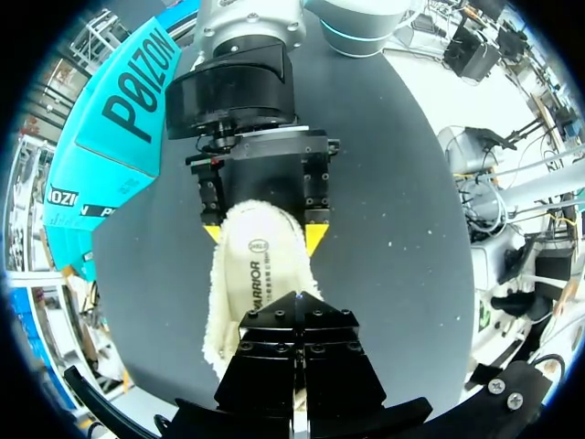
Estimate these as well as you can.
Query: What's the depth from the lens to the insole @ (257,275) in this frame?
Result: 6 in
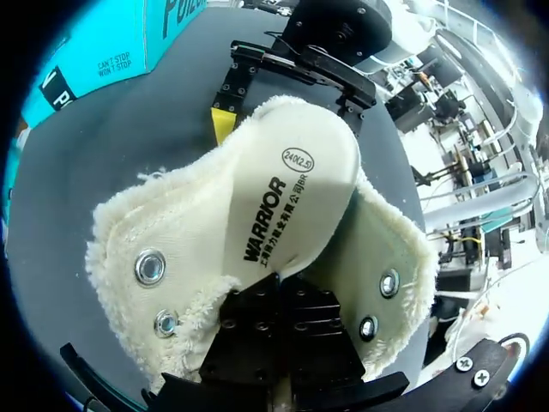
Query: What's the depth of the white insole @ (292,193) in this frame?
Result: 4 in
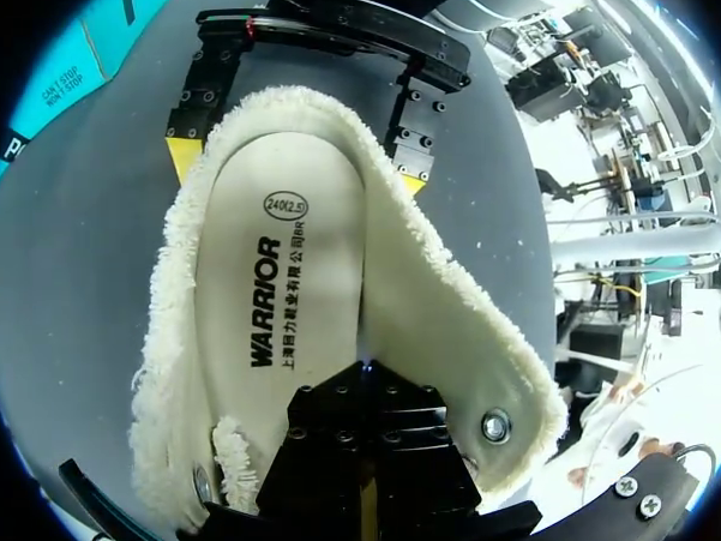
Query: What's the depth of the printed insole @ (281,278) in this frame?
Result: 4 in
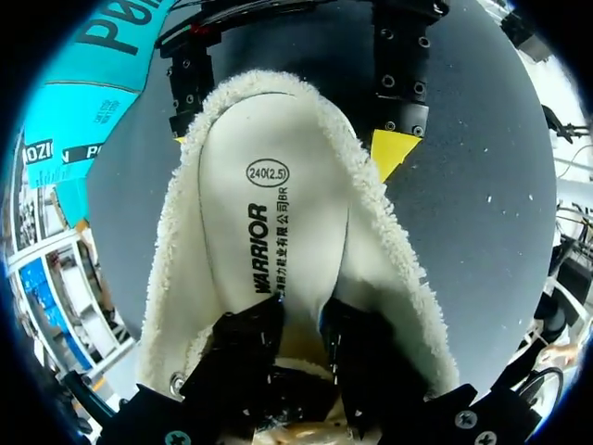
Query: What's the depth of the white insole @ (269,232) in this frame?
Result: 3 in
